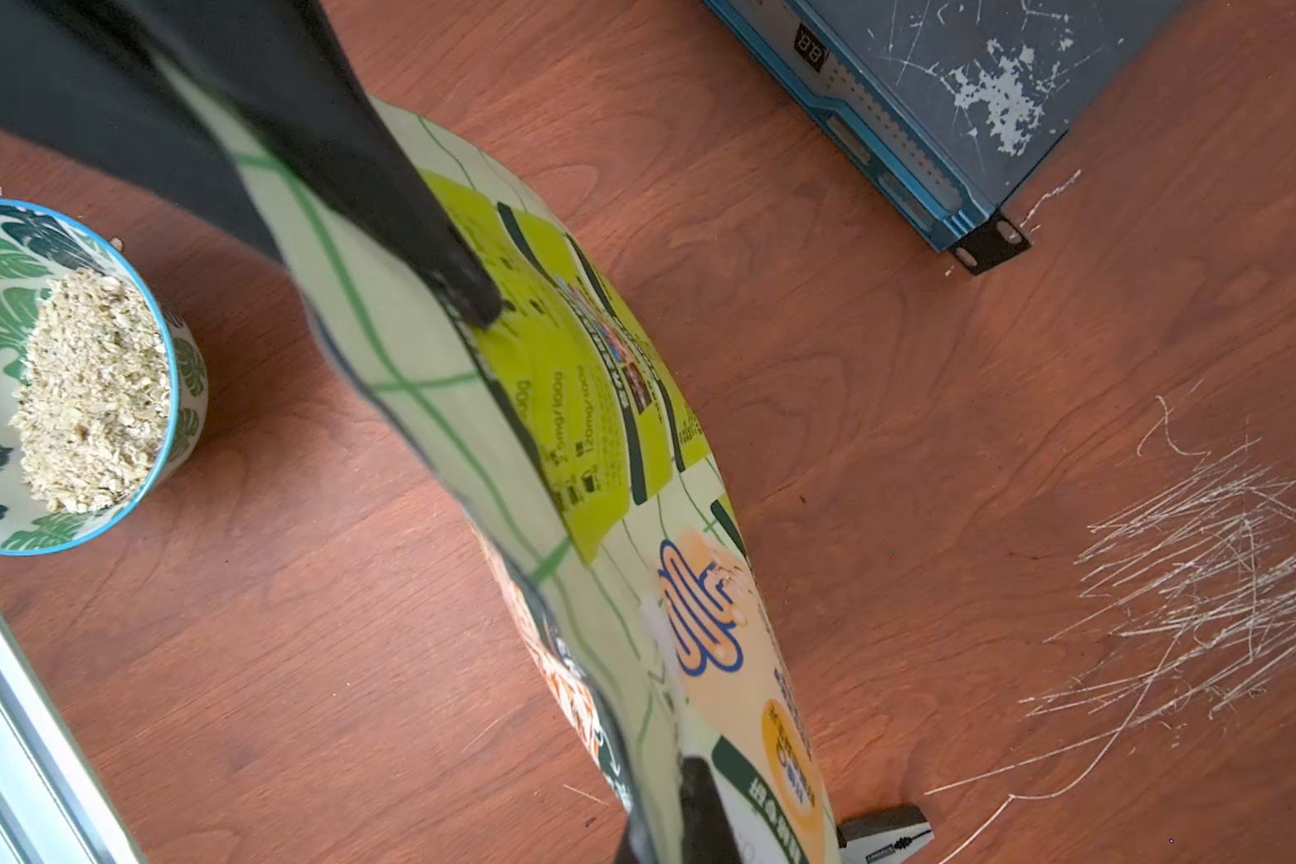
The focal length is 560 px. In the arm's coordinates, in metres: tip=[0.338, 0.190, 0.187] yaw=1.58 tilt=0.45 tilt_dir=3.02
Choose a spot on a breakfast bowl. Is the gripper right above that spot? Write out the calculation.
Breakfast bowl: pixel (48, 251)
Where the gripper would land: (663, 579)
Error right in the image: about -0.244 m
Error up in the image: about 0.129 m
Image right, in the arm's axes = (cos(yaw), sin(yaw)) = (cos(1.58), sin(1.58)) = (-0.009, 1.000)
Image up, in the arm's axes = (-sin(yaw), cos(yaw)) = (-1.000, -0.009)
Move = error right * image right + error up * image up = -0.244 * (-0.009, 1.000) + 0.129 * (-1.000, -0.009) = (-0.127, -0.245) m
New position = tip + move = (0.338, 0.190) + (-0.127, -0.245) = (0.211, -0.055) m
Distance to move = sqrt((-0.127)^2 + (-0.245)^2) = 0.276 m
Lined up (within 0.02 m)? 0.276 >= 0.02, so no
